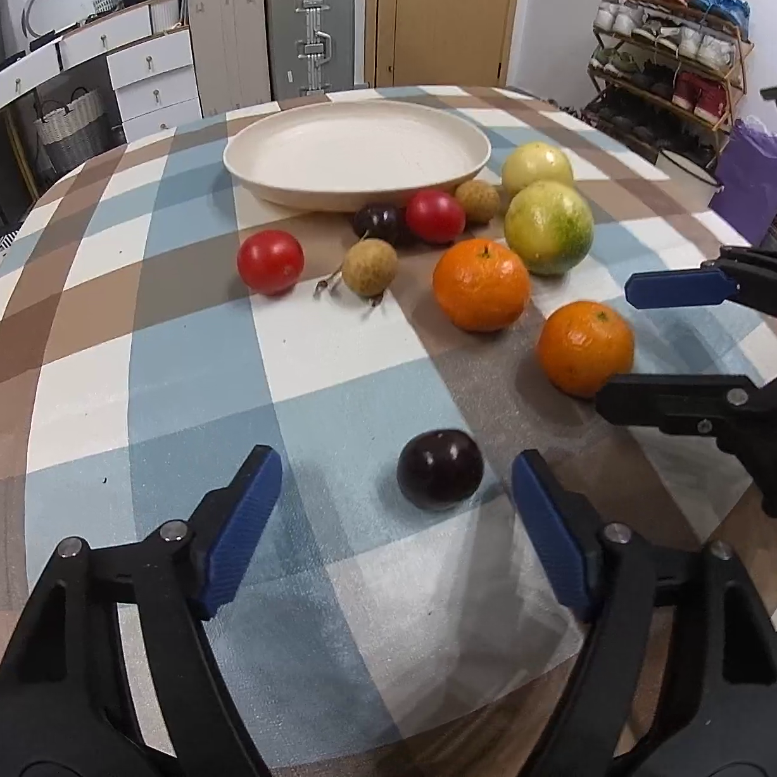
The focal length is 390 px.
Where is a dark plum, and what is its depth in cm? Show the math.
Pixel: (439, 469)
Edge pixels: (399, 484), (481, 453)
Apparent size = √((481 − 399)² + (484 − 453)²) = 88 px
Actual size ≈ 2.7 cm
Depth = focal length × actual size / apparent size = 390 × 2.7 / 88 = 12.0 cm
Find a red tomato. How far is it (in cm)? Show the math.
Pixel: (270, 258)
Edge pixels: (240, 277), (301, 246)
Apparent size = √((301 − 240)² + (277 − 246)²) = 68 px
Actual size ≈ 3.2 cm
Depth = focal length × actual size / apparent size = 390 × 3.2 / 68 = 18.4 cm
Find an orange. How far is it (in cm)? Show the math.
Pixel: (481, 280)
Edge pixels: (432, 285), (530, 285)
Apparent size = 530 − 432 = 98 px
Actual size ≈ 4.2 cm
Depth = focal length × actual size / apparent size = 390 × 4.2 / 98 = 16.7 cm
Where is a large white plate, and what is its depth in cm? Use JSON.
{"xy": [327, 155], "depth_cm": 28.8}
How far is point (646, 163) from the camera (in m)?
0.368
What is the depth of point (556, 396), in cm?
15.5
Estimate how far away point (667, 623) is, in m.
0.090
